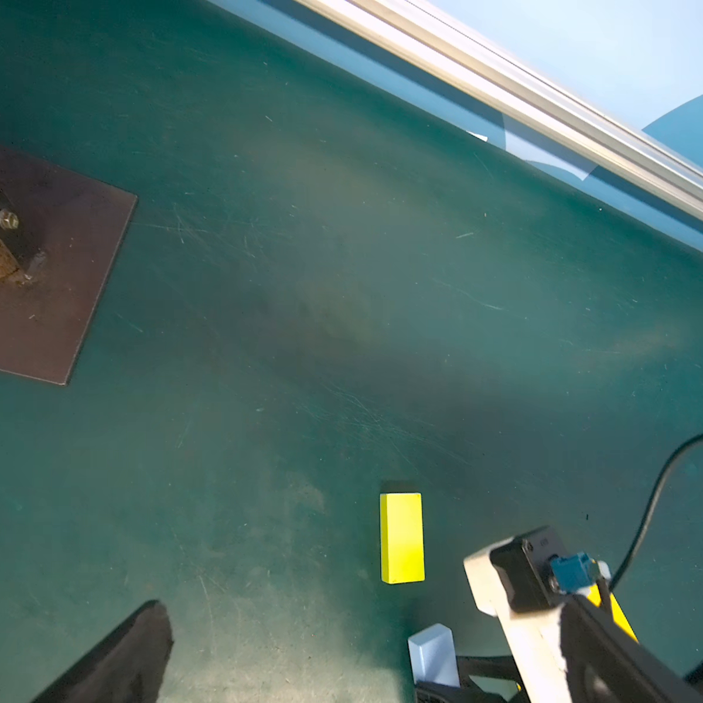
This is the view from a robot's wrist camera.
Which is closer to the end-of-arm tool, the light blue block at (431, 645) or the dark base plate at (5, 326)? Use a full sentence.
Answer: Of the light blue block at (431, 645) and the dark base plate at (5, 326), the one closer to the gripper's fingertips is the light blue block.
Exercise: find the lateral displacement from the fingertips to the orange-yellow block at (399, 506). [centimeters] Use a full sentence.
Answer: The left/right gap between the gripper fingers and the orange-yellow block at (399, 506) measures 2.6 cm right.
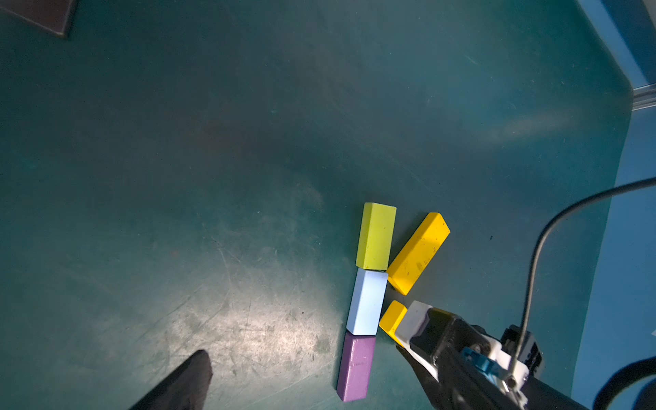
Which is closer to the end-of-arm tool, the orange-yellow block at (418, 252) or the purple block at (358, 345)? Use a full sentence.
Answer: Of the orange-yellow block at (418, 252) and the purple block at (358, 345), the one closer to the gripper's fingertips is the purple block.
